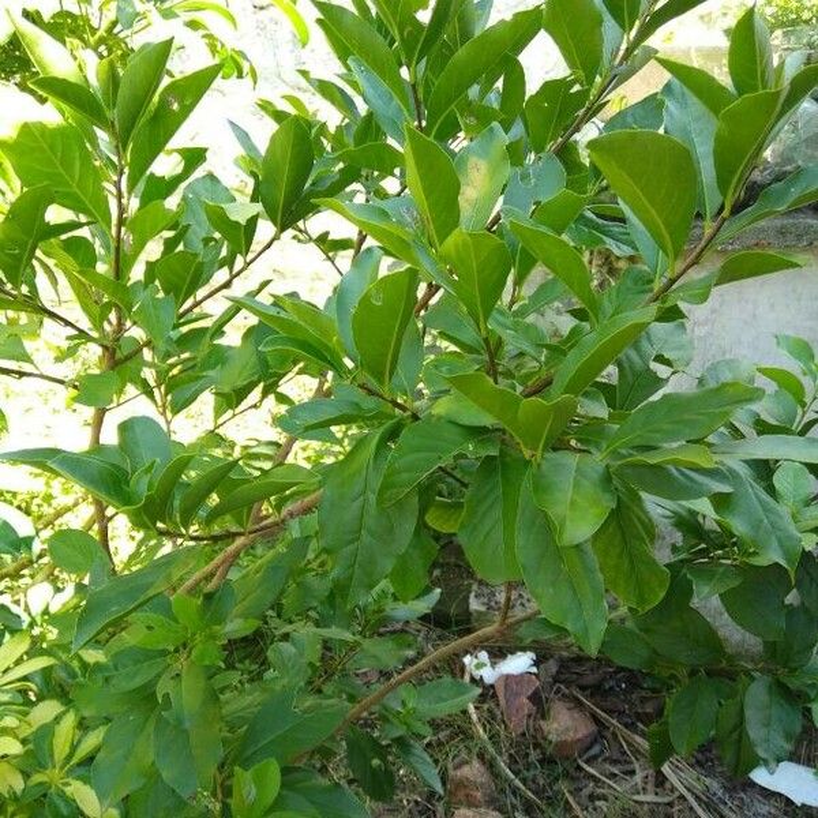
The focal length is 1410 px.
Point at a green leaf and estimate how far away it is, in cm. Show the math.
Pixel: (363, 520)
Edge pixels: (357, 603), (368, 434)
Size in the image = sqrt((368 - 357)^2 + (603 - 434)^2) = 169 px
True size: about 12.9 cm
Distance = focal length * true size / size in the image = 1410 * 12.9 / 169 = 107.6 cm
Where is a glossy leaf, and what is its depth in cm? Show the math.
Pixel: (650, 182)
Edge pixels: (616, 131), (686, 240)
Size in the image = sqrt((686 - 616)^2 + (240 - 131)^2) = 130 px
True size: about 8.7 cm
Distance = focal length * true size / size in the image = 1410 * 8.7 / 130 = 94.4 cm
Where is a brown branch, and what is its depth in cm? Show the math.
Pixel: (431, 660)
Edge pixels: (336, 731), (537, 611)
Size in the image = sqrt((537 - 336)^2 + (731 - 611)^2) = 234 px
True size: about 23.6 cm
Distance = focal length * true size / size in the image = 1410 * 23.6 / 234 = 142.2 cm
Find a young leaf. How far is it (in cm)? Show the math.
Pixel: (561, 577)
Edge pixels: (520, 495), (599, 648)
Size in the image = sqrt((599 - 520)^2 + (648 - 495)^2) = 172 px
True size: about 12.3 cm
Distance = focal length * true size / size in the image = 1410 * 12.3 / 172 = 100.8 cm
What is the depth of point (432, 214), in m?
0.991
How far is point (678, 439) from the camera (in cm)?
98.8
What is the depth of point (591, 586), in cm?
101.4
